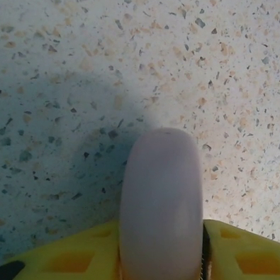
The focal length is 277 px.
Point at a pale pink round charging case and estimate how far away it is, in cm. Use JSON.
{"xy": [161, 210], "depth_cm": 6.0}
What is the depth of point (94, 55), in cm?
9.5
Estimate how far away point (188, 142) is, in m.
0.074
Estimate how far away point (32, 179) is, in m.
0.087
